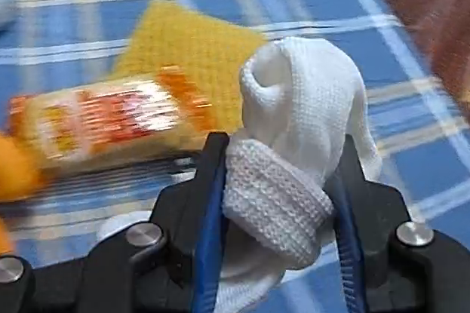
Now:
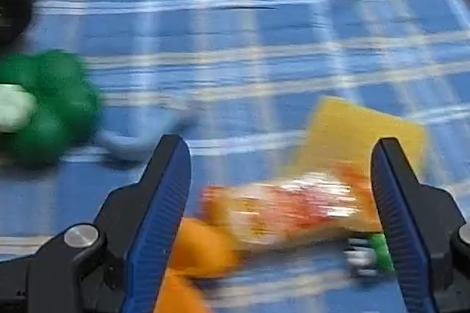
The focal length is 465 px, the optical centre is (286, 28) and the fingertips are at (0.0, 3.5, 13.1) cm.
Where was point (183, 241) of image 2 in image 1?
out of view
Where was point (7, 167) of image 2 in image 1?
out of view
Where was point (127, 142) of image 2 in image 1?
out of view
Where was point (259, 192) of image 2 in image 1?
[68, 99]
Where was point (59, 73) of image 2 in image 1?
out of view
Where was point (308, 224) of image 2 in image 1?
[123, 137]
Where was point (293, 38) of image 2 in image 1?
out of view
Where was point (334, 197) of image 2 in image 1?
[154, 107]
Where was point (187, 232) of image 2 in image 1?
out of view
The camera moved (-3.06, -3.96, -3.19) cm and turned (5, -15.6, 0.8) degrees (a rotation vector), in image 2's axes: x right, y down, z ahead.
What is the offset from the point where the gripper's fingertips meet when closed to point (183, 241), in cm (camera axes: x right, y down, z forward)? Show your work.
In image 1: out of view, so can't triangulate
Depth by eye: about 21.9 cm
Right of the camera: about -5.3 cm
Down from the camera: about 11.0 cm
From the fingertips = (right, down, depth) - fingertips = (-5.3, 11.0, 21.9) - (0.0, 3.5, 13.1) = (-5.3, 7.5, 8.8) cm
Is that point where the fingertips would close? no
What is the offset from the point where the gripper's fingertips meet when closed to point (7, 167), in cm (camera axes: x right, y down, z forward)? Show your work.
In image 1: out of view, so can't triangulate
Depth by eye: about 25.8 cm
Right of the camera: about -18.6 cm
Down from the camera: about 9.2 cm
From the fingertips = (right, down, depth) - fingertips = (-18.6, 9.2, 25.8) - (0.0, 3.5, 13.1) = (-18.6, 5.7, 12.7) cm
Is that point where the fingertips would close? no
